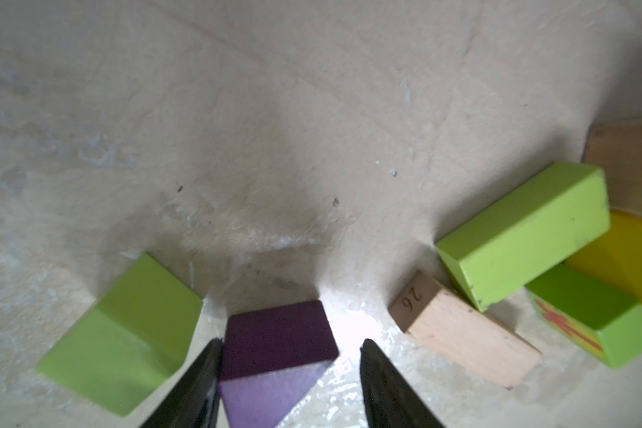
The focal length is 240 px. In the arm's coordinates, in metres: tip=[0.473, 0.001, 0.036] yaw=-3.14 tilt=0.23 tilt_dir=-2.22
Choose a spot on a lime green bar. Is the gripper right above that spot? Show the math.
Lime green bar: at (552, 215)
Going straight down, the gripper lands at: (293, 349)
Error right in the image ≈ 0.098 m
Error up in the image ≈ 0.048 m
Image right, in the arm's axes = (cos(yaw), sin(yaw)) = (cos(-3.14), sin(-3.14)) = (-1.000, -0.002)
Image up, in the arm's axes = (-sin(yaw), cos(yaw)) = (0.002, -1.000)
Move = error right × image right + error up × image up = 0.098 × (-1.000, -0.002) + 0.048 × (0.002, -1.000) = (-0.098, -0.048) m
New position = tip + move = (0.473, 0.001) + (-0.098, -0.048) = (0.375, -0.047) m
Distance to move = √((-0.098)² + (-0.048)²) = 0.109 m
Lined up (within 0.02 m)? 0.109 ≥ 0.02, so no
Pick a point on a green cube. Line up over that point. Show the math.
Green cube: at (119, 353)
Going straight down, the gripper lands at: (293, 349)
Error right in the image ≈ -0.052 m
Error up in the image ≈ 0.019 m
Image right, in the arm's axes = (cos(yaw), sin(yaw)) = (cos(-3.14), sin(-3.14)) = (-1.000, -0.002)
Image up, in the arm's axes = (-sin(yaw), cos(yaw)) = (0.002, -1.000)
Move = error right × image right + error up × image up = -0.052 × (-1.000, -0.002) + 0.019 × (0.002, -1.000) = (0.052, -0.019) m
New position = tip + move = (0.473, 0.001) + (0.052, -0.019) = (0.525, -0.018) m
Distance to move = √(0.052² + (-0.019)²) = 0.055 m
Lined up already (within 0.02 m)? 0.055 ≥ 0.02, so no
